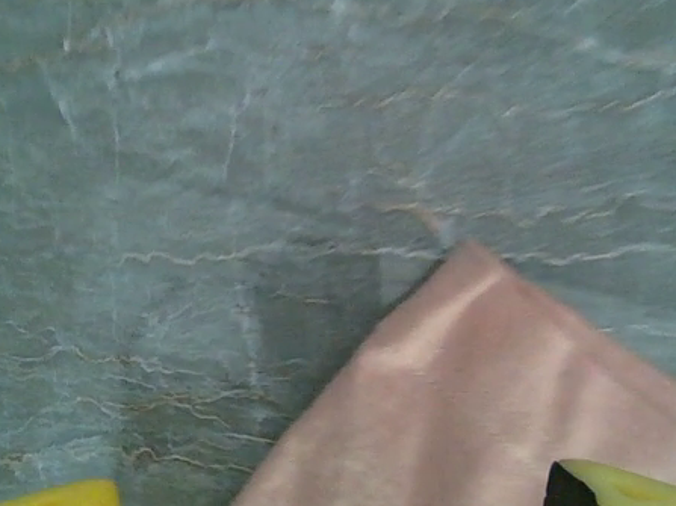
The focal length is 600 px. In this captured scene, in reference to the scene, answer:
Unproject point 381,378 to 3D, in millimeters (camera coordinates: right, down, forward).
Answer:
(9, 27, 126)

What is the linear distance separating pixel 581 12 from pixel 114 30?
0.102 meters

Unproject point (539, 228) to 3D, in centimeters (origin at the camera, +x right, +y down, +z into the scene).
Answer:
(4.3, -0.5, 12.9)

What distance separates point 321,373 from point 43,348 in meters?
0.059

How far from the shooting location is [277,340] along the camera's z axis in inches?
4.93

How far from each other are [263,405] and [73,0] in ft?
0.316

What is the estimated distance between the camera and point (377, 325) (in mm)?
127

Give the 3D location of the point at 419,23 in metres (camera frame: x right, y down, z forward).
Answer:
(0.018, -0.050, 0.131)

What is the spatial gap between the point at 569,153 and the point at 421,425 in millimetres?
67

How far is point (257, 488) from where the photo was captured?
12.3 centimetres

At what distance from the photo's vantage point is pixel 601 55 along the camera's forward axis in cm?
13.3

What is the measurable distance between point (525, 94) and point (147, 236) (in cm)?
8.7

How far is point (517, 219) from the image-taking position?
0.129 m

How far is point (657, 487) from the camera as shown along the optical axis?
0.245 ft

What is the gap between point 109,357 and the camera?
12.3cm

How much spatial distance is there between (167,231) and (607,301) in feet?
0.314

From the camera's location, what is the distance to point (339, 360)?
126mm

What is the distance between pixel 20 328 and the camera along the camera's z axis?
12.3 cm
